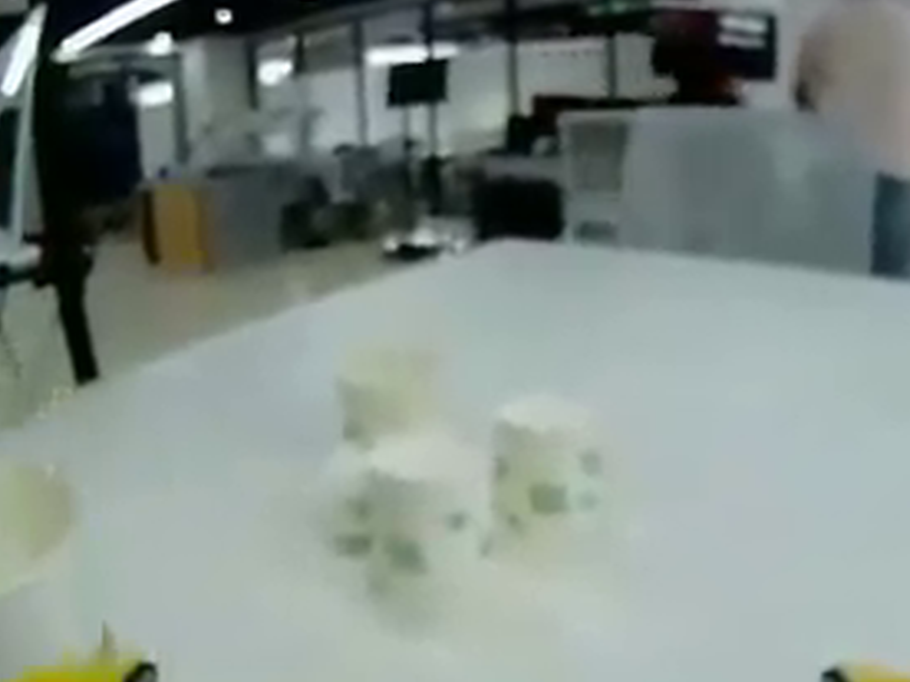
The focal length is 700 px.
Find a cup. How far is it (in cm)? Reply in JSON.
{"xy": [390, 380], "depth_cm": 41.4}
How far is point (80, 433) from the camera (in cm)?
54.6
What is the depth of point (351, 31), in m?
5.291
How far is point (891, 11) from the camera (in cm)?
181.1
